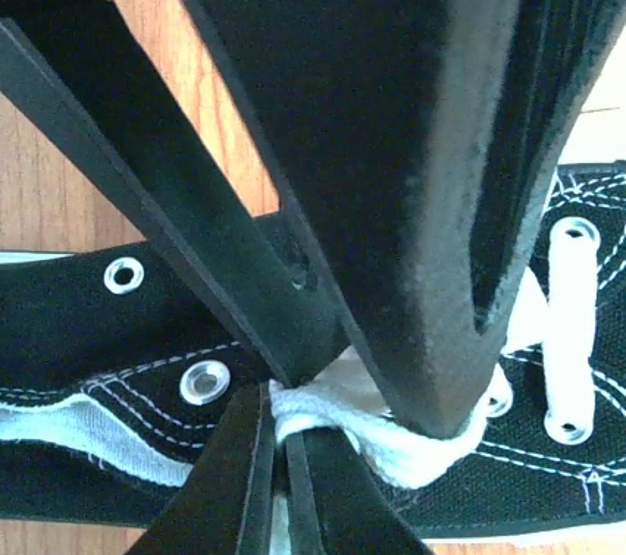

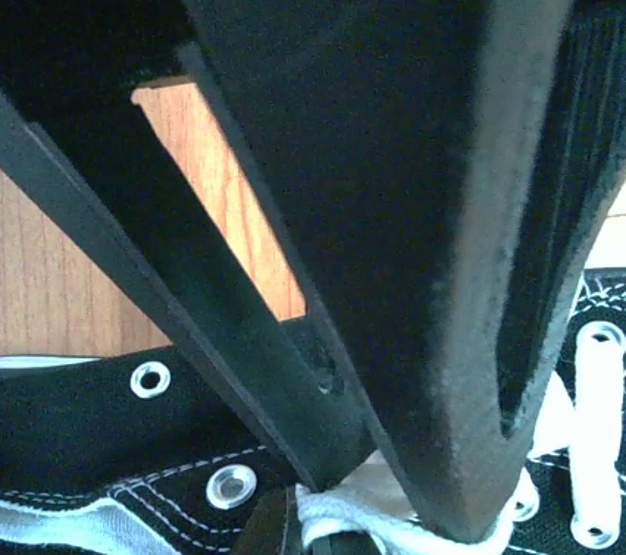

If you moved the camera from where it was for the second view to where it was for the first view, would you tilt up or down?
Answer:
down
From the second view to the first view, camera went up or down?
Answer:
down
